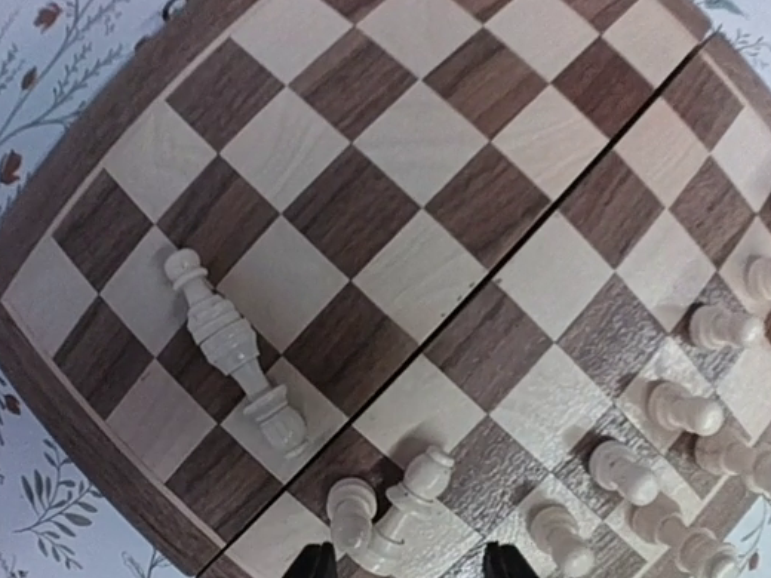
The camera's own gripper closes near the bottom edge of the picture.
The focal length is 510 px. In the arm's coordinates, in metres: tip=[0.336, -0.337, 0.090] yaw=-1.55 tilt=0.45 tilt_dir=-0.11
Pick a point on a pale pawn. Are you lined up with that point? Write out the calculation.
Pale pawn: at (616, 469)
Going straight down, the gripper lands at: (402, 489)
Error right in the image ≈ 0.066 m
Error up in the image ≈ 0.003 m
Image right, in the arm's axes = (cos(yaw), sin(yaw)) = (cos(-1.55), sin(-1.55)) = (0.021, -1.000)
Image up, in the arm's axes = (-sin(yaw), cos(yaw)) = (1.000, 0.021)
Move = error right × image right + error up × image up = 0.066 × (0.021, -1.000) + 0.003 × (1.000, 0.021) = (0.004, -0.066) m
New position = tip + move = (0.336, -0.337) + (0.004, -0.066) = (0.340, -0.403) m
Length of the move = √(0.004² + (-0.066)²) = 0.066 m
Lined up (within 0.02 m)? 0.066 ≥ 0.02, so no
